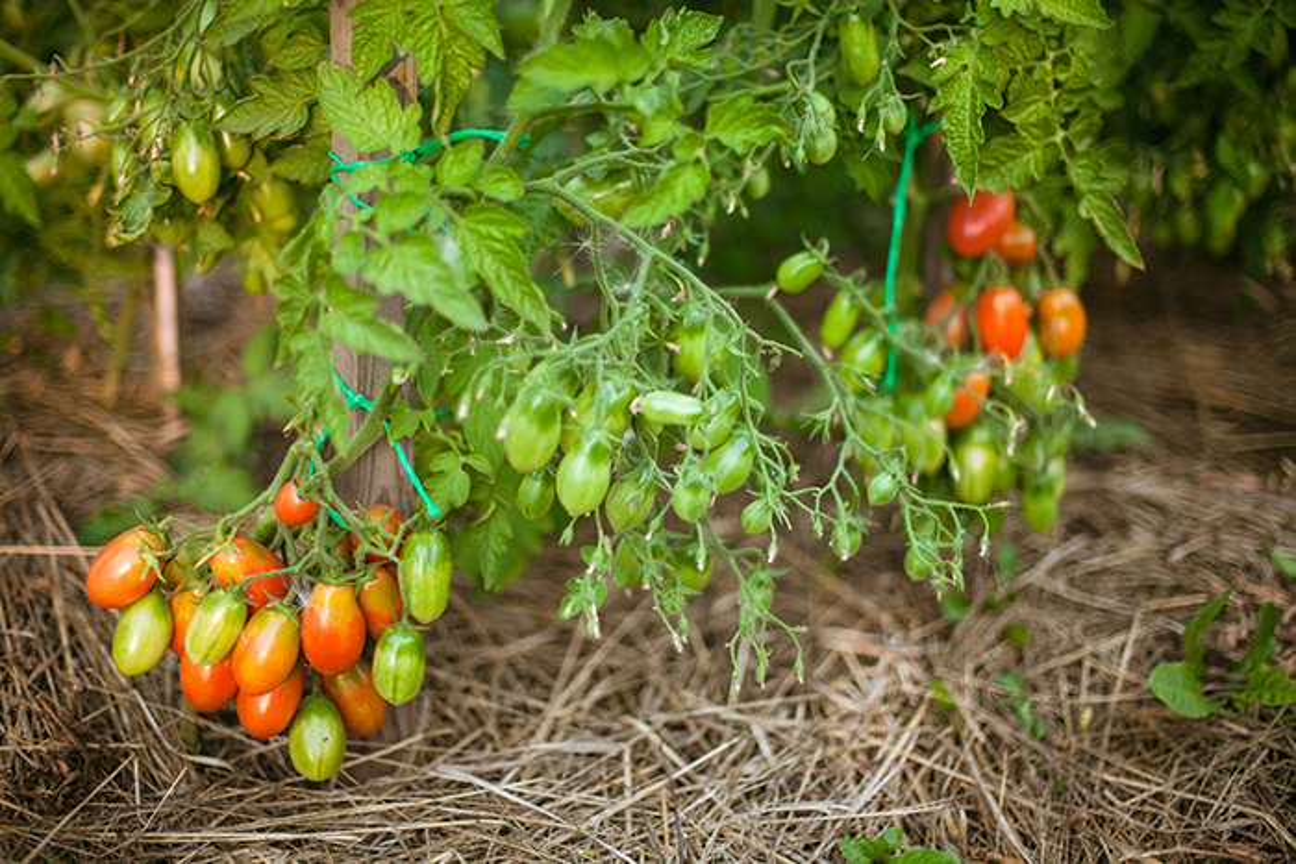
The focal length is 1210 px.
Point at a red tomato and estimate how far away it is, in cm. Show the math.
Location: (332, 629)
Endpoints: (332, 585), (332, 674)
Size in pixels = 674 - 585 = 89 px
True size ~ 5.3 cm
Depth = focal length * true size / size in pixels = 1210 * 5.3 / 89 = 72.1 cm
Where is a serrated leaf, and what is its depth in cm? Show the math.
Location: (589, 61)
Endpoints: (519, 73), (647, 52)
Size in pixels = sqrt((647 - 519)**2 + (73 - 52)**2) = 130 px
True size ~ 6.4 cm
Depth = focal length * true size / size in pixels = 1210 * 6.4 / 130 = 59.6 cm
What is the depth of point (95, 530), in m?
0.958
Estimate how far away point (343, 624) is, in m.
0.715
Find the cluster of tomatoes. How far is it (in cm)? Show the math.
Location: (278, 629)
Endpoints: (89, 596), (419, 633)
Size in pixels = sqrt((419 - 89)**2 + (633 - 596)**2) = 332 px
True size ~ 20.0 cm
Depth = focal length * true size / size in pixels = 1210 * 20.0 / 332 = 72.9 cm
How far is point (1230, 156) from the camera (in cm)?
99.8
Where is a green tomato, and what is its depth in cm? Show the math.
Location: (424, 574)
Endpoints: (424, 622), (426, 531)
Size in pixels = sqrt((426 - 424)**2 + (622 - 531)**2) = 91 px
True size ~ 5.3 cm
Depth = focal length * true size / size in pixels = 1210 * 5.3 / 91 = 70.5 cm
